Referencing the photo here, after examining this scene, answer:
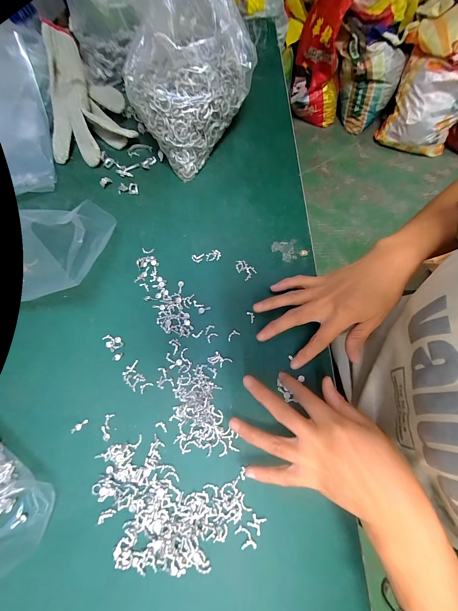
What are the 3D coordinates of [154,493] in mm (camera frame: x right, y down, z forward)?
(-74, 188, 236)

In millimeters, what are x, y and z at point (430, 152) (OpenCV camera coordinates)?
(1099, -836, 1289)

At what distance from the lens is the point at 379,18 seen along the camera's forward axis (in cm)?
106.3

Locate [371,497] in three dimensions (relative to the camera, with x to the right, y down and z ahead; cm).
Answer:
(10.8, 14.6, 18.0)

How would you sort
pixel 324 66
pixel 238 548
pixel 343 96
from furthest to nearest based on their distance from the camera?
pixel 343 96 → pixel 324 66 → pixel 238 548

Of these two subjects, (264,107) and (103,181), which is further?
(264,107)

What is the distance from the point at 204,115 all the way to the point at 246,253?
0.18 metres

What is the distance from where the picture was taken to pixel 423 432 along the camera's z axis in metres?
0.18

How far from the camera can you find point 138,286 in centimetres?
29.6

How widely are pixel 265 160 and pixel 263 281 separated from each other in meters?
0.19

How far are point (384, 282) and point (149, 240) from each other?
280 mm

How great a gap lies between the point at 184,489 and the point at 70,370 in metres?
0.18

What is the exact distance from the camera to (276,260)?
0.30m

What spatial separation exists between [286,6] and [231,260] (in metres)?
1.54

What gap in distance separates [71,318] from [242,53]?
39.2 centimetres

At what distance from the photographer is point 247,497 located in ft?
0.77

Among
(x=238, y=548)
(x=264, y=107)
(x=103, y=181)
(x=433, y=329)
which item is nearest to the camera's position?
(x=433, y=329)

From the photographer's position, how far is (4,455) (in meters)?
0.24

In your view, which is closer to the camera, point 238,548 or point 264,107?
point 238,548

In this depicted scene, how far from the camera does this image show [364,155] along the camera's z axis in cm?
131.2

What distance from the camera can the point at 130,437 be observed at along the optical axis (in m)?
0.25

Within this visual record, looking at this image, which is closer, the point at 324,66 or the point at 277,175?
the point at 277,175

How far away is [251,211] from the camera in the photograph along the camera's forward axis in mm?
323
